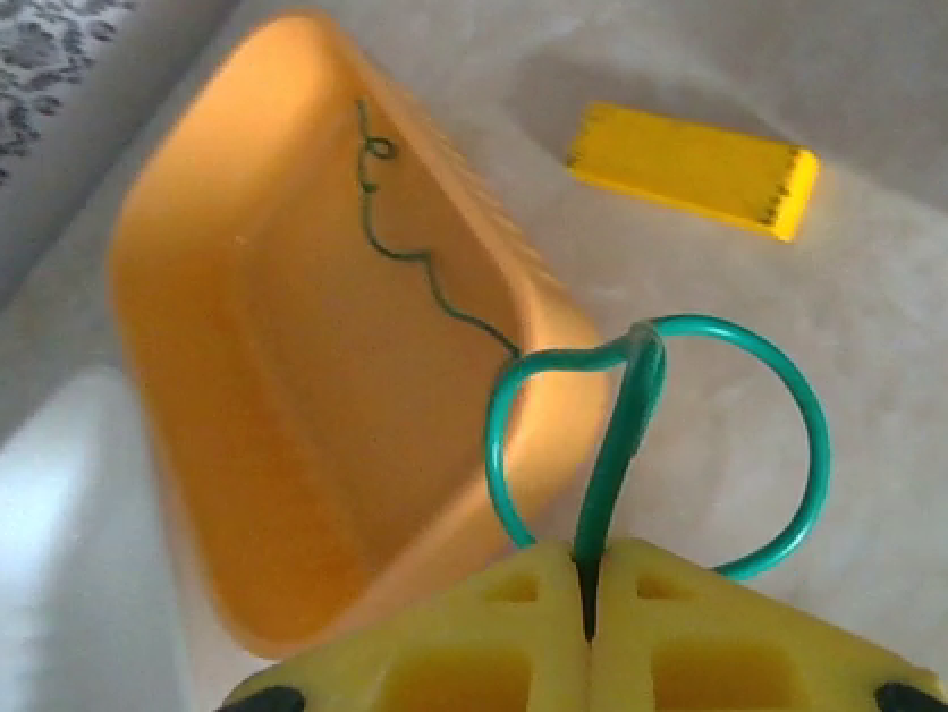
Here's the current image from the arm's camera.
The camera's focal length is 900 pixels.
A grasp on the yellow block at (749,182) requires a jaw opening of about 1.2 inches.
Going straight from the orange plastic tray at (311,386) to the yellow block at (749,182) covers 8.6 inches.
